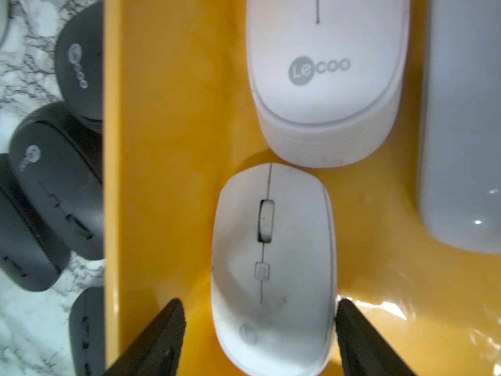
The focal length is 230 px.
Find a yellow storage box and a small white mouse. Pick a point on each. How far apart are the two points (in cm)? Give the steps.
Yellow storage box: pixel (159, 159), depth: about 8.3 cm
Small white mouse: pixel (274, 269), depth: about 9.0 cm
Offset in the image plane: about 5.6 cm
Depth offset = 9.0 - 8.3 = 0.7 cm
Straight-line distance = sqrt(offset in the image plane^2 + depth offset^2) = sqrt(5.6^2 + 0.7^2) = 5.6 cm
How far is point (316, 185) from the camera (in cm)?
9.8
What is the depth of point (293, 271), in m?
0.089
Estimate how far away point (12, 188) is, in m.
0.158
